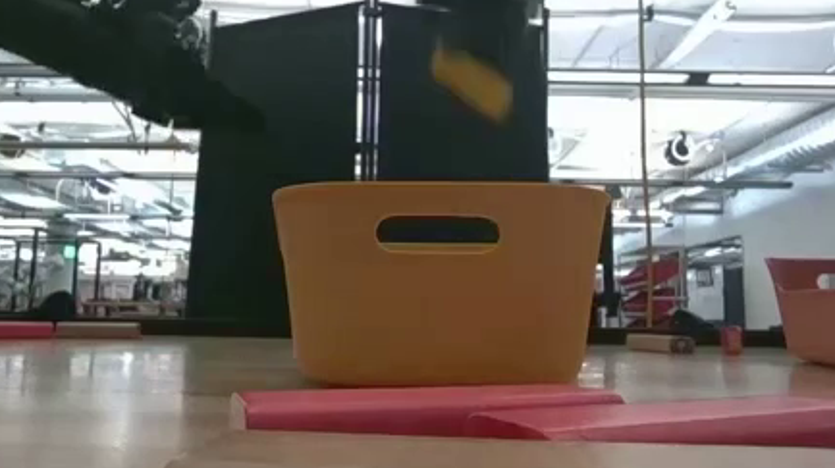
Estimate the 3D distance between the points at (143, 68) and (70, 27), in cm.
9.6
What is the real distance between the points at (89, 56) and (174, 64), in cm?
6.8
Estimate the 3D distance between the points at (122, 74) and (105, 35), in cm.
8.0
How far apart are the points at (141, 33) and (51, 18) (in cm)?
9.9
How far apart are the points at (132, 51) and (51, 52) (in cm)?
9.9
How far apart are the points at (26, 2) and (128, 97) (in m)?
0.122
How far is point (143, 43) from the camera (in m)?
0.411
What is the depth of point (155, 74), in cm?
41.4
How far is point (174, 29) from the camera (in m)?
0.414
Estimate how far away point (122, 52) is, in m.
0.411
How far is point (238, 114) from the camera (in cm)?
49.0
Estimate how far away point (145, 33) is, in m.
0.410
